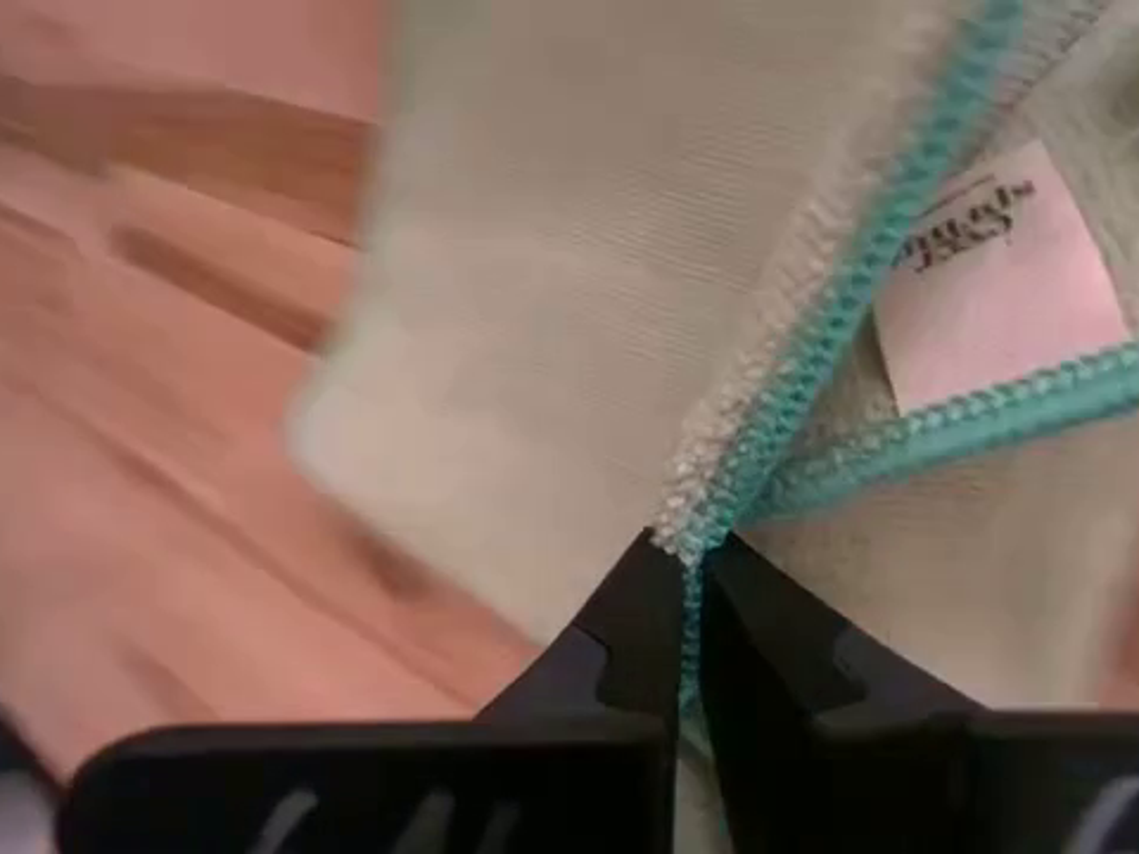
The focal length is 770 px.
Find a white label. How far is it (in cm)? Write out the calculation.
Position in the image: (962, 269)
Edge pixels: (949, 188), (1016, 378)
Size in the image = √((1016 - 949)² + (378 - 188)²) = 201 px
Real size ≈ 4.4 cm
Distance = focal length × real size / size in the image = 770 × 4.4 / 201 = 16.9 cm
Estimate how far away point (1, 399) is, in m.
0.443
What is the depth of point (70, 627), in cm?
42.4
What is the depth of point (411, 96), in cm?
25.5
